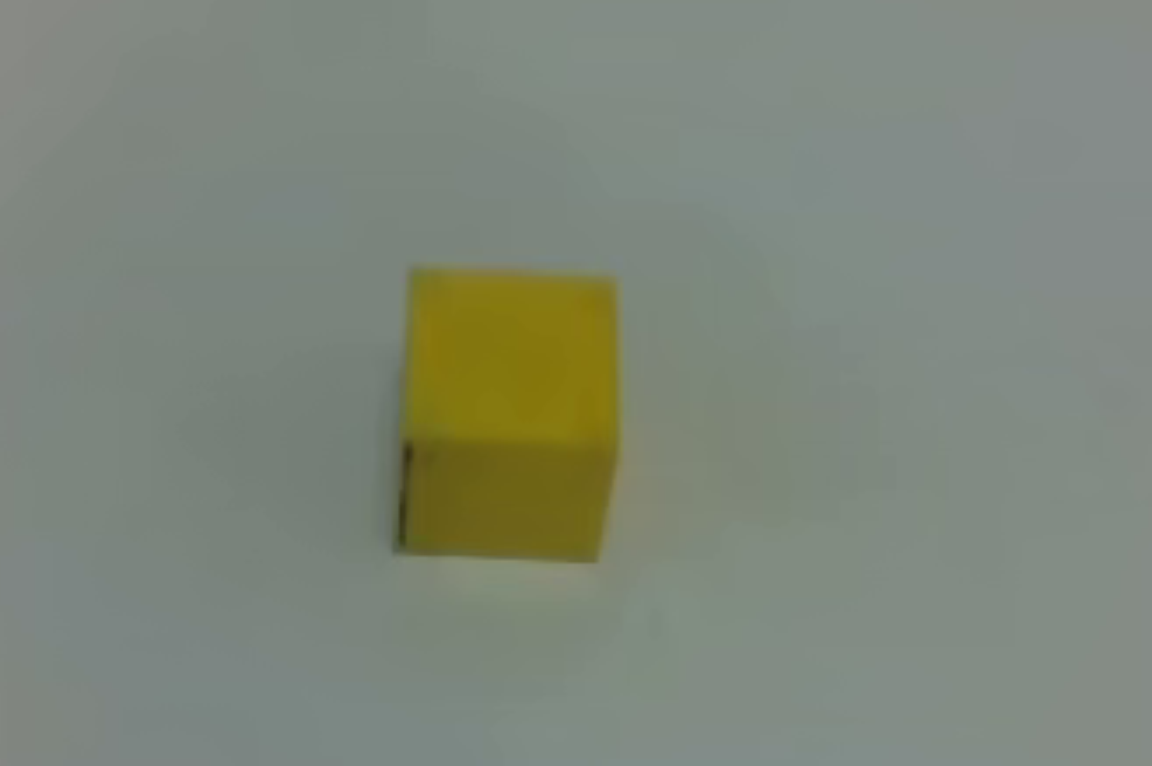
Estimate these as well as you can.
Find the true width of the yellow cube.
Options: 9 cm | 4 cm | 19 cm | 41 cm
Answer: 4 cm
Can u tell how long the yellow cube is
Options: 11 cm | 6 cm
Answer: 6 cm
